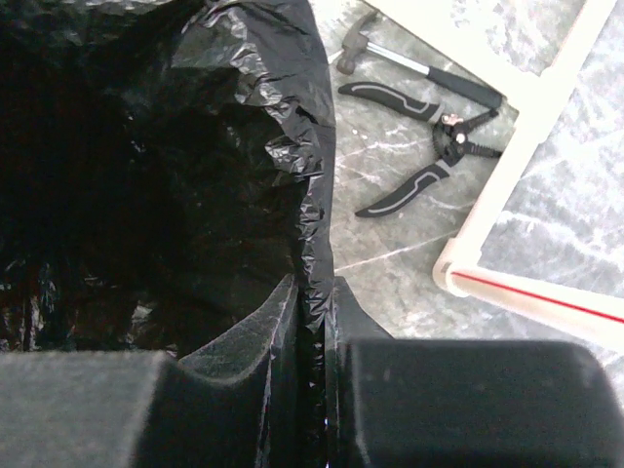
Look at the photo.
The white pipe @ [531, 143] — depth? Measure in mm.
about 399 mm
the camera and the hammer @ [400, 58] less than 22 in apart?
yes
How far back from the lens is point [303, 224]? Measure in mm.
about 110 mm
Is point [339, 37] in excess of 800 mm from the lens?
no
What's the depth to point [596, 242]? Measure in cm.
about 43 cm
